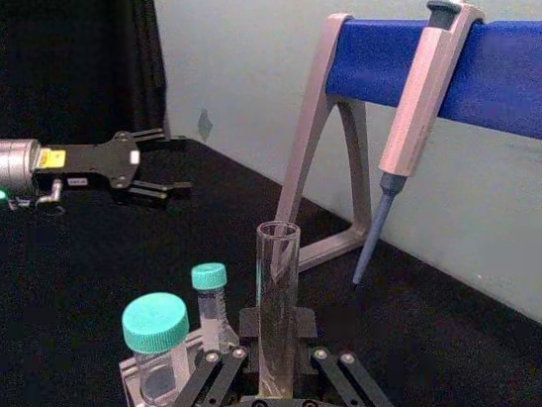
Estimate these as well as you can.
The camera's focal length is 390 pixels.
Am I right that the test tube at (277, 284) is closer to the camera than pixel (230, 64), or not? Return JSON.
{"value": true}

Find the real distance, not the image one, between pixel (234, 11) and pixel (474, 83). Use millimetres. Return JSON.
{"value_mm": 515}

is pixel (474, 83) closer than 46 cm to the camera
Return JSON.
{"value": true}

